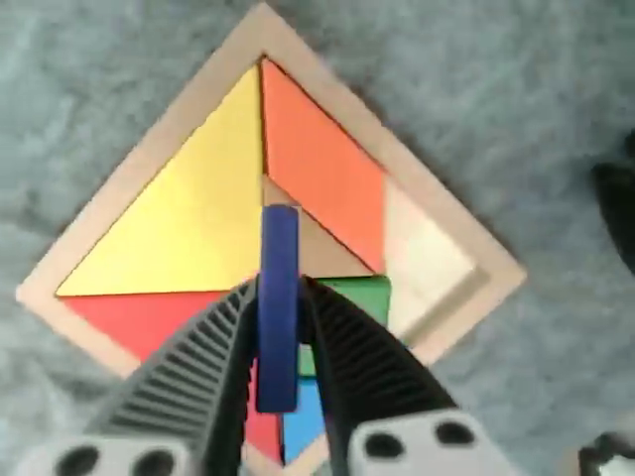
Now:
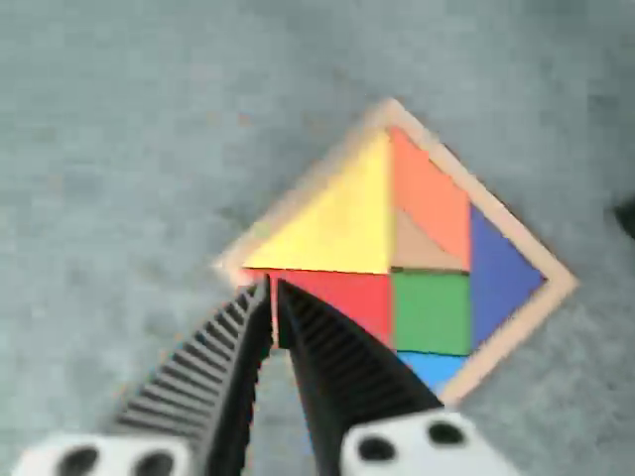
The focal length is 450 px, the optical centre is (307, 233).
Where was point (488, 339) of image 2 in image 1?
hidden
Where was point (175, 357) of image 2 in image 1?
on the gripper
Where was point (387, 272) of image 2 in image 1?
hidden
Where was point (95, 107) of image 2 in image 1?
out of view
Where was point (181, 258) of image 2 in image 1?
out of view
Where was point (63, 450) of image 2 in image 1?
on the gripper
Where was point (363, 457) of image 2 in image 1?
on the gripper
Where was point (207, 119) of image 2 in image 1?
out of view
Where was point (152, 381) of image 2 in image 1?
on the gripper
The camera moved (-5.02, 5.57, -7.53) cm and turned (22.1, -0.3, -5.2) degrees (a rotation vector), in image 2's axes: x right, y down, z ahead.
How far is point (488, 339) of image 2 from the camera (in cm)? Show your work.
In image 1: hidden, so can't triangulate
Depth ≈ 20.3 cm
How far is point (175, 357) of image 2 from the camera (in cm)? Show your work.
In image 1: it moves with the camera, so can't triangulate
Depth ≈ 9.4 cm
